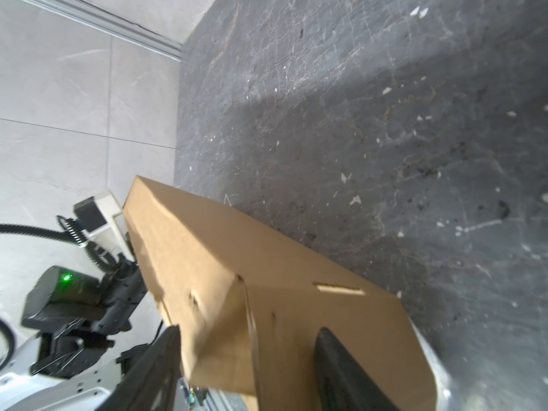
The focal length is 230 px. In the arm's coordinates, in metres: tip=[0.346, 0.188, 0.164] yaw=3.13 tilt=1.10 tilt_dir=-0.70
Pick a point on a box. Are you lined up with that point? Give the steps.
Box: at (251, 293)
Spot straight below the gripper: (244, 337)
Error right in the image ≈ 0.010 m
Error up in the image ≈ 0.019 m
Image right, in the arm's axes = (cos(yaw), sin(yaw)) = (cos(3.13), sin(3.13)) = (-1.000, 0.012)
Image up, in the arm's axes = (-sin(yaw), cos(yaw)) = (-0.012, -1.000)
Move = error right · image right + error up · image up = 0.010 · (-1.000, 0.012) + 0.019 · (-0.012, -1.000) = (-0.010, -0.019) m
New position = tip + move = (0.346, 0.188) + (-0.010, -0.019) = (0.336, 0.169) m
Distance to move = √((-0.010)² + (-0.019)²) = 0.021 m
Lined up (within 0.02 m)? 0.021 ≥ 0.02, so no
